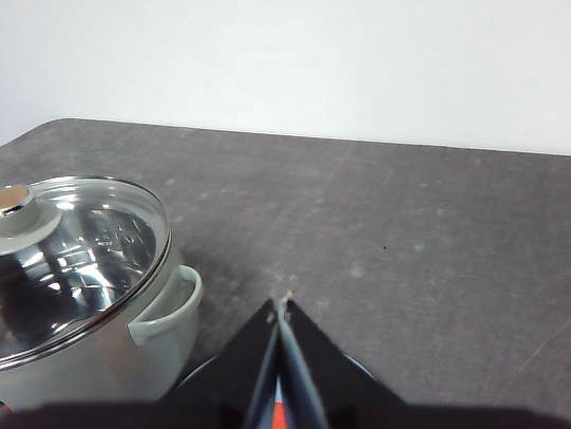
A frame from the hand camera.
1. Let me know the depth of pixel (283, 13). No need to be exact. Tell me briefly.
The range from the camera to pixel (283, 13) is 76 centimeters.
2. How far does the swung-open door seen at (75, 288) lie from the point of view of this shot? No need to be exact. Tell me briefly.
I can't see the swung-open door here.
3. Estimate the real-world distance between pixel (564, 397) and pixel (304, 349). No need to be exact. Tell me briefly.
The real-world distance between pixel (564, 397) and pixel (304, 349) is approximately 40 centimeters.
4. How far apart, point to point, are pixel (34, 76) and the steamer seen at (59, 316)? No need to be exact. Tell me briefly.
A straight line from pixel (34, 76) to the steamer seen at (59, 316) would be 70 centimeters long.
